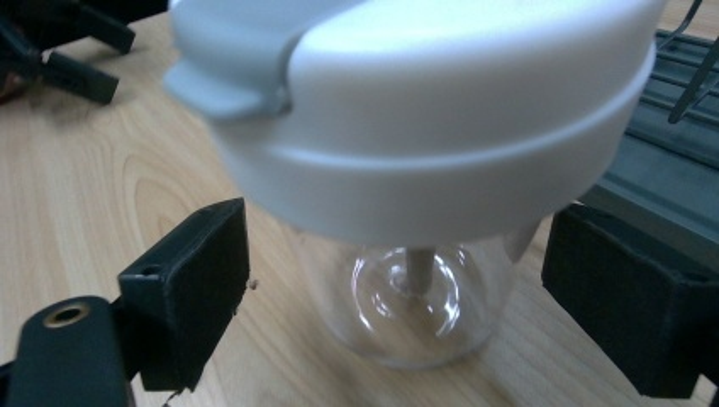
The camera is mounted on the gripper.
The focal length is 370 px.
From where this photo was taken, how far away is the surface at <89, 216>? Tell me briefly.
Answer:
Its depth is about 19.6 cm.
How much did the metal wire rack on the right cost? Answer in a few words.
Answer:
Can't tell from the photo.
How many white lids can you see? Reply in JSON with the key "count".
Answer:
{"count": 1}
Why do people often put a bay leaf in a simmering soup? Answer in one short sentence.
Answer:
It adds a gentle herbal flavor to the soup.
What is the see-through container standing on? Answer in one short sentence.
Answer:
It is standing on a light wooden surface.
